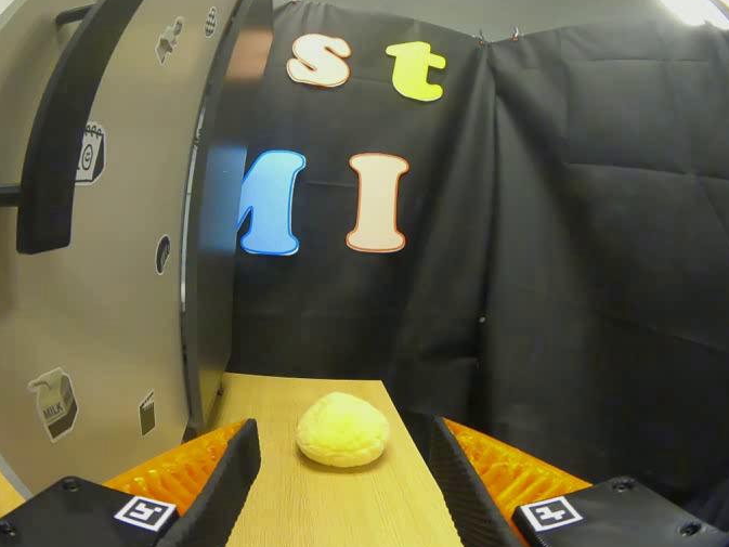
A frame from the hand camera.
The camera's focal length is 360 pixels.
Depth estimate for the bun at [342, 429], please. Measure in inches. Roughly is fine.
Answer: approx. 20 inches
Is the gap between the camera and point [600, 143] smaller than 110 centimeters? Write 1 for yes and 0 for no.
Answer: 1
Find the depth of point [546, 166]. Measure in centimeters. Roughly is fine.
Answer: approx. 80 centimeters
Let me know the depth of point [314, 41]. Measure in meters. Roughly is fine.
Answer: approx. 0.82 meters
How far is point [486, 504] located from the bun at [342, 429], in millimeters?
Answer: approx. 496 millimeters
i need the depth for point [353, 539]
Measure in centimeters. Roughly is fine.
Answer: approx. 33 centimeters
